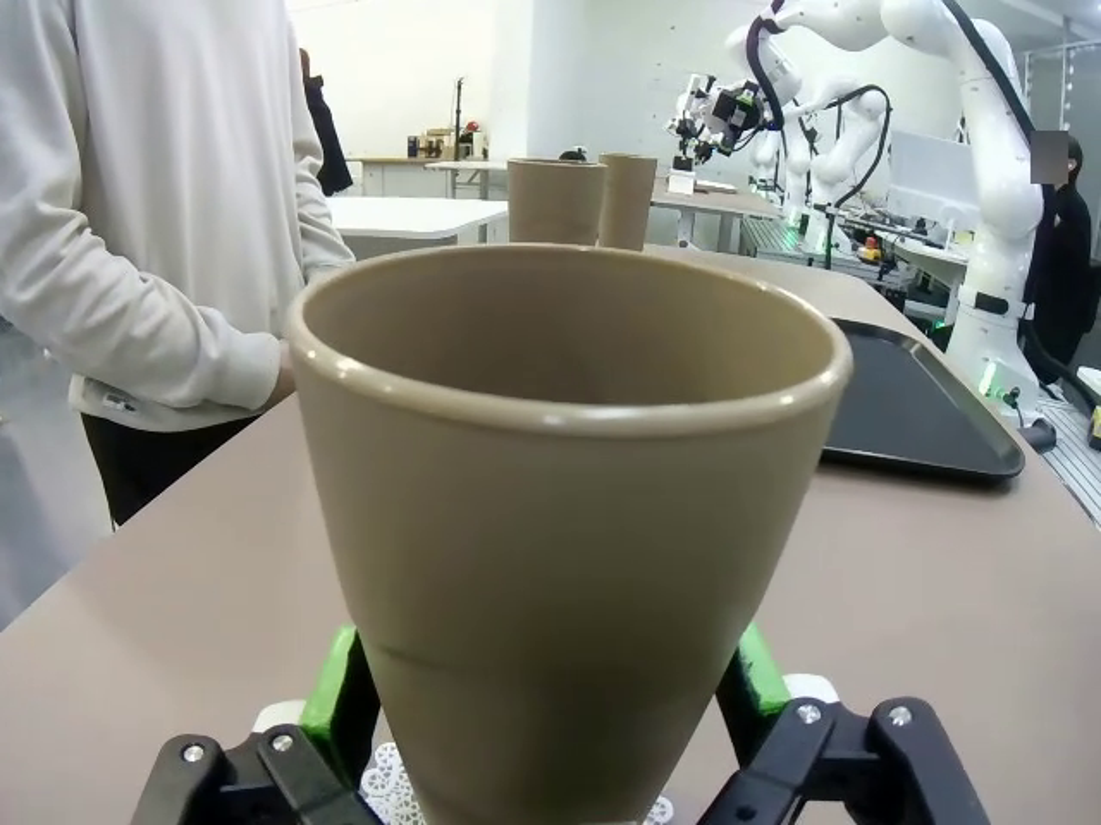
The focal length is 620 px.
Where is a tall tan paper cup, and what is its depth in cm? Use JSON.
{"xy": [568, 439], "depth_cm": 5.9}
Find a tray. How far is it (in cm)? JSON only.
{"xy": [907, 416], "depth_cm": 44.5}
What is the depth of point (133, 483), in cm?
52.6
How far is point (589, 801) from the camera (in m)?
0.098
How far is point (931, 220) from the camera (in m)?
2.098
